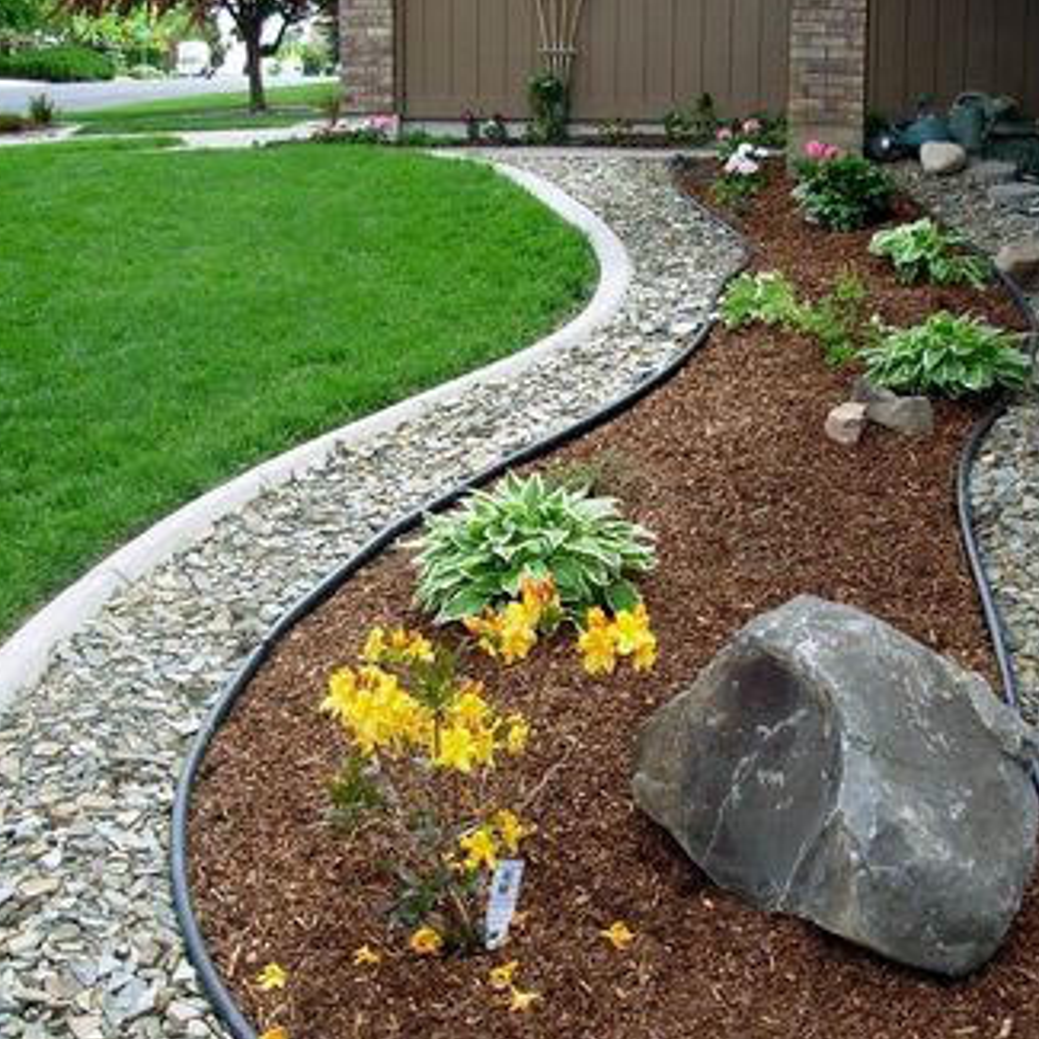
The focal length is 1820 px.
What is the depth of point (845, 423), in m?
5.555
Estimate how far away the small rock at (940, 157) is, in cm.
1026.2
